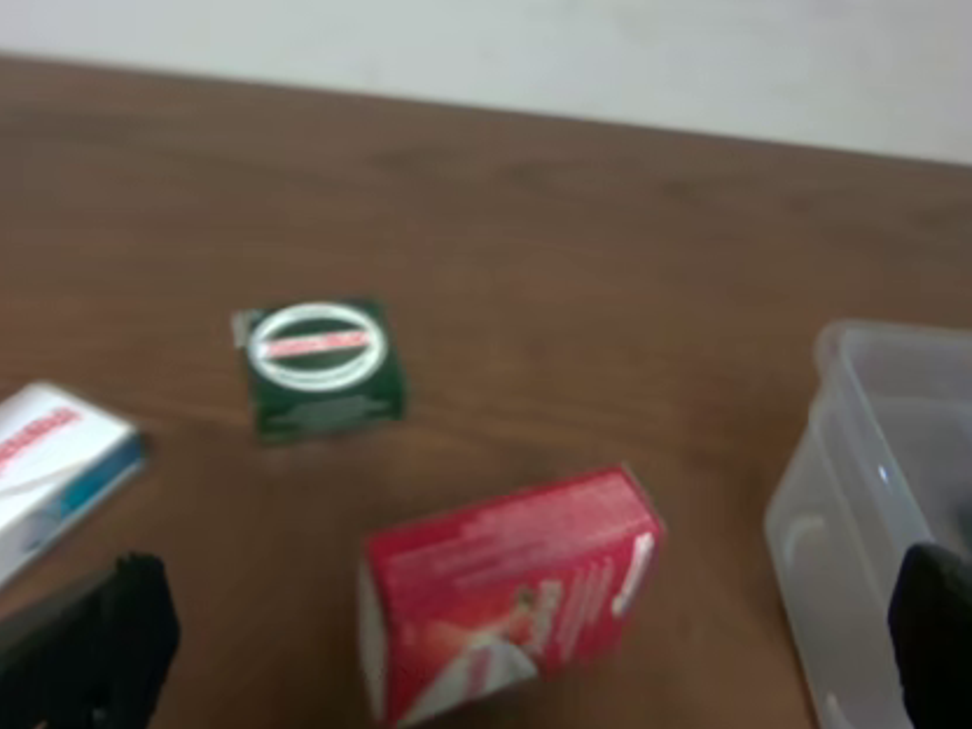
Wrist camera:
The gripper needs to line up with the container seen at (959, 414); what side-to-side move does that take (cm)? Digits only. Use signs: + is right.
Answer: 18
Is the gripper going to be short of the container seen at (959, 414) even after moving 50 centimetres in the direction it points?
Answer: no
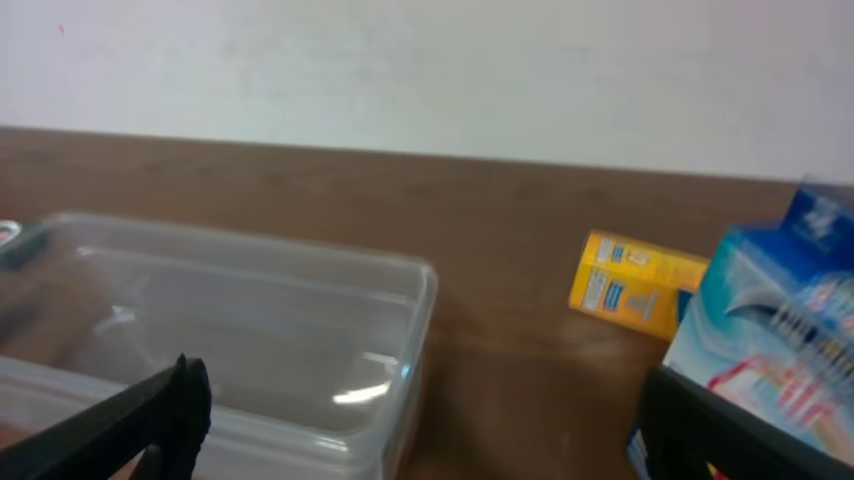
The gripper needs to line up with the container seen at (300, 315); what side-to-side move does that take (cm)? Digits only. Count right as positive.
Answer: -10
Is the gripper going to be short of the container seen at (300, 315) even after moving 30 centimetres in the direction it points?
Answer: no
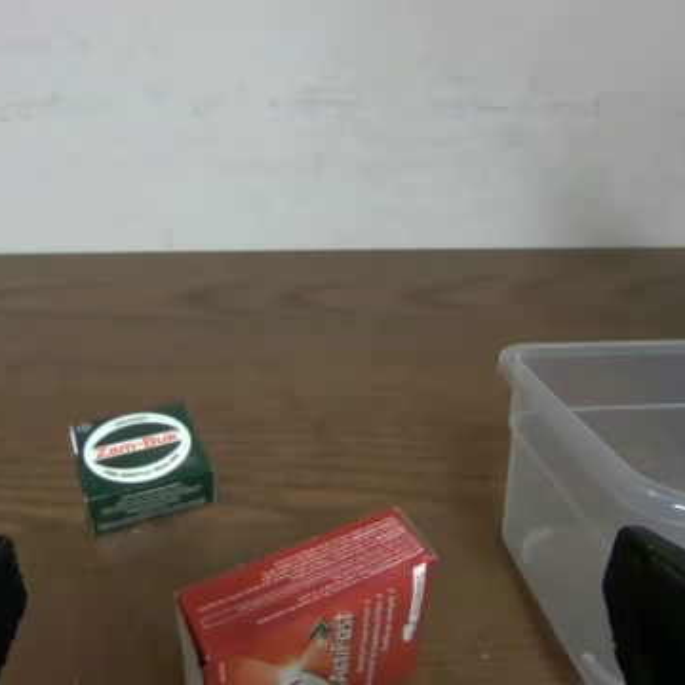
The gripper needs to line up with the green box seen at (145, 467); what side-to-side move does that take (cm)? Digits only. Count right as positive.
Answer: -8
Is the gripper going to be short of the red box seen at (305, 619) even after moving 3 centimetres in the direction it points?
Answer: yes
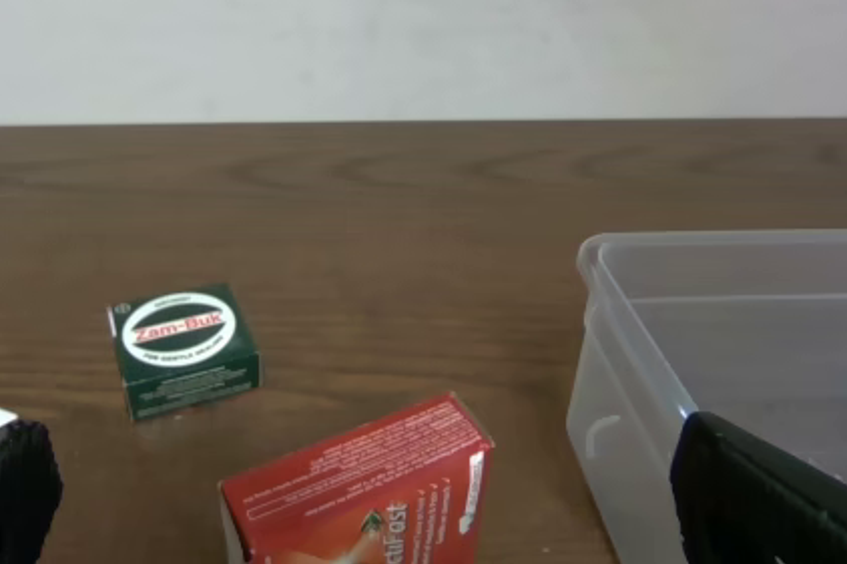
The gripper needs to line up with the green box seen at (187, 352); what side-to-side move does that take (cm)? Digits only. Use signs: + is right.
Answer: -8
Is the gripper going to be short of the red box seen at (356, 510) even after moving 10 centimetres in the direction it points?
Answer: no
